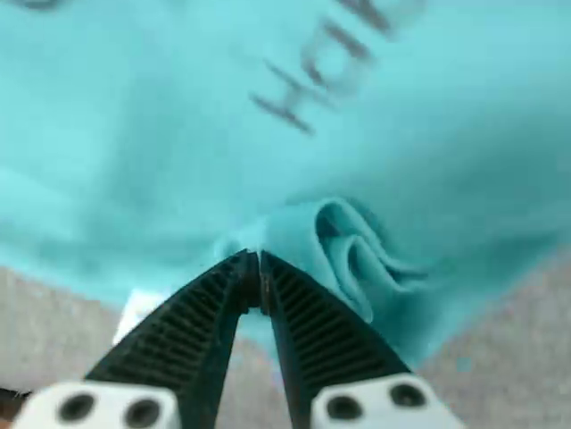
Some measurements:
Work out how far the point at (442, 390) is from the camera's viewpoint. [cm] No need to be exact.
It's about 20 cm away.
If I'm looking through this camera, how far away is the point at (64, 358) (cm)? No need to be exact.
Roughly 22 cm.
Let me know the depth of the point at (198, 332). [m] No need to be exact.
0.09 m, roughly.
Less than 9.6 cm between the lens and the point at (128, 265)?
no
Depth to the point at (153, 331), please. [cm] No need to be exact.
9 cm from the camera.
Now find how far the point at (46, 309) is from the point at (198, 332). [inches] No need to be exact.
I'd say 6 in.
